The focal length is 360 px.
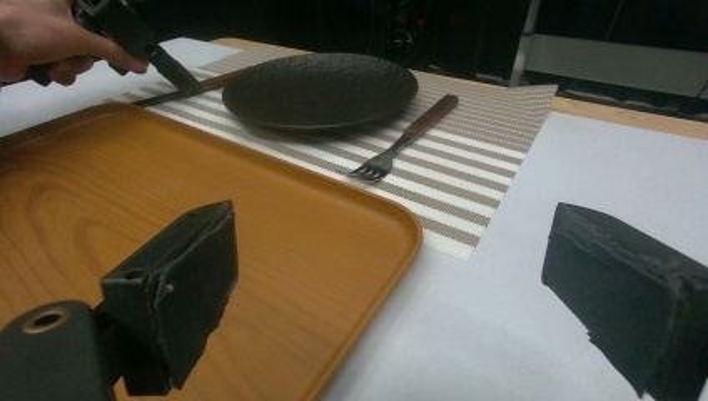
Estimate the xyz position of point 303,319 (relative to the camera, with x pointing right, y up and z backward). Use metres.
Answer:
(-0.026, -0.063, -0.190)

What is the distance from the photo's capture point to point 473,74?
1.72 meters

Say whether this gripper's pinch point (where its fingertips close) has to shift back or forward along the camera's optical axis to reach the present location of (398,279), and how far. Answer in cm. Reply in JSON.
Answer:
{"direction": "forward", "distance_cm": 8.5}

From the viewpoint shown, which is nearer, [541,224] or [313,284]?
[313,284]

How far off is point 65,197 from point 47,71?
0.510ft

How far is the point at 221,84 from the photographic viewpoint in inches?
17.79

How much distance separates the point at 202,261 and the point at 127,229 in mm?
213

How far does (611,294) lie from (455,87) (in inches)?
16.01

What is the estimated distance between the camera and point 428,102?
0.40m

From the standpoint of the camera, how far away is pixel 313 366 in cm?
17.1

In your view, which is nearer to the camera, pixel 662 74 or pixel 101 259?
pixel 101 259

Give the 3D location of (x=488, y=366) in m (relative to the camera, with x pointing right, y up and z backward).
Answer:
(0.064, -0.079, -0.172)

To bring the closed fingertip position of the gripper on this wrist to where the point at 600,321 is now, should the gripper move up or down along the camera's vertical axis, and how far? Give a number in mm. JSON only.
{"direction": "down", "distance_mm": 18}

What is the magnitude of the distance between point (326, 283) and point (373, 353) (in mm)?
48

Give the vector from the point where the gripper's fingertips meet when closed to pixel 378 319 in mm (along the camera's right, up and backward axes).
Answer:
(4, -57, -80)

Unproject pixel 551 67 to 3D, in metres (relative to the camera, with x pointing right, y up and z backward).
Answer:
(0.855, 0.571, -1.554)

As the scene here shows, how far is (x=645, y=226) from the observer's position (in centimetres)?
24.5

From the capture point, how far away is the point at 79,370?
4.7cm

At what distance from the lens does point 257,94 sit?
1.327ft

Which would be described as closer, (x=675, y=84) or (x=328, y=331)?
(x=328, y=331)

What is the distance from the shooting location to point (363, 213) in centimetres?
25.5

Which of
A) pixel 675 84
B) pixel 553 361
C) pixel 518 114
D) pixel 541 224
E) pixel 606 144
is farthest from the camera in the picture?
pixel 675 84

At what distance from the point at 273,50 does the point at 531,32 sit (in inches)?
53.24

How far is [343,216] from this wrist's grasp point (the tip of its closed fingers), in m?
0.14

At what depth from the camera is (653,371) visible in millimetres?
61

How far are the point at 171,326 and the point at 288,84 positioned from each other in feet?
1.32

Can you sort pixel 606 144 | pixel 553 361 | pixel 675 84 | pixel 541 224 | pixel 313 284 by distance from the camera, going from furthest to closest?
1. pixel 675 84
2. pixel 606 144
3. pixel 541 224
4. pixel 313 284
5. pixel 553 361
